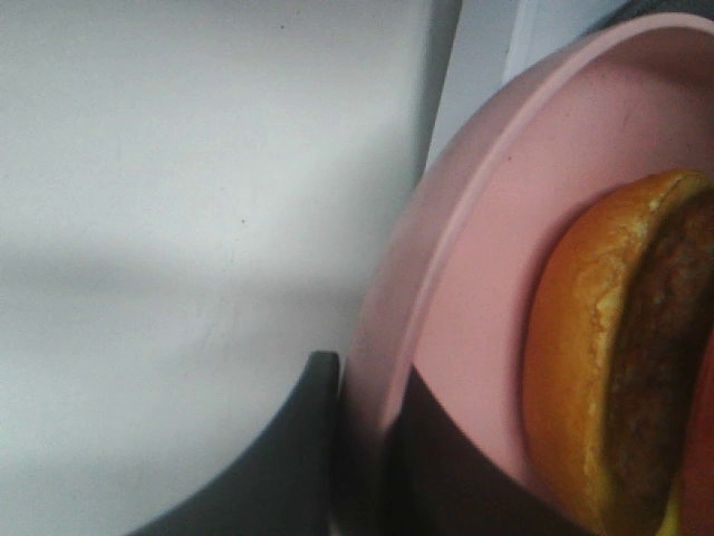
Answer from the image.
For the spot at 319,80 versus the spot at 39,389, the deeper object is the spot at 319,80.
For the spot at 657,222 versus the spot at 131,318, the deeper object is the spot at 131,318.
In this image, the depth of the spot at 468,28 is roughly 7.0 in.
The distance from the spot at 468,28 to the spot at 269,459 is 5.9 in.
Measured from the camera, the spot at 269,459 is 3.0 in away.
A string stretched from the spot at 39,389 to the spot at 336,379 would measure 3.7 in.
